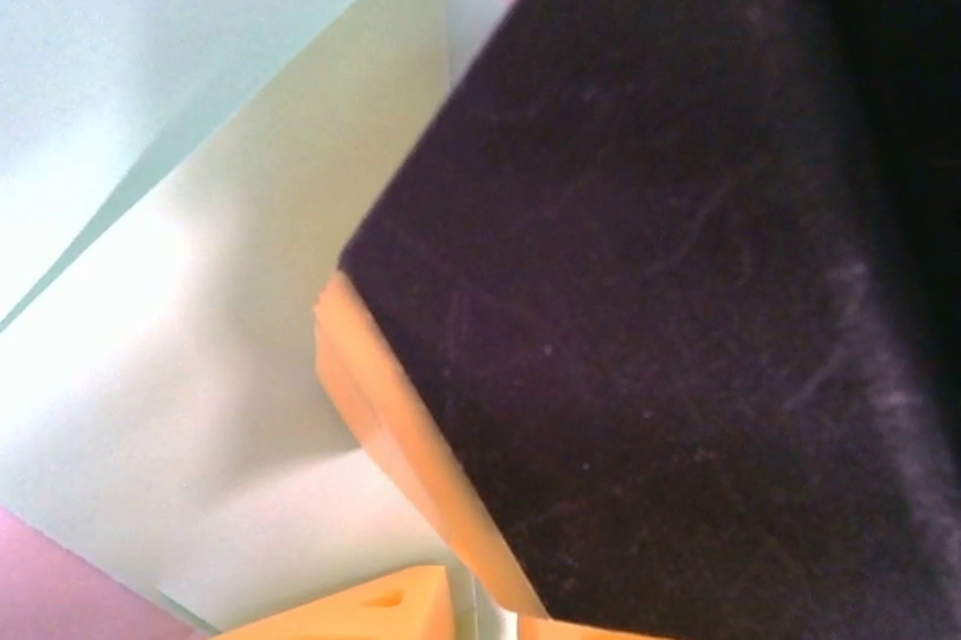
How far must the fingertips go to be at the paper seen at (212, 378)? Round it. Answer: 5 centimeters
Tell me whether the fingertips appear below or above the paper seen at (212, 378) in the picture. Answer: below
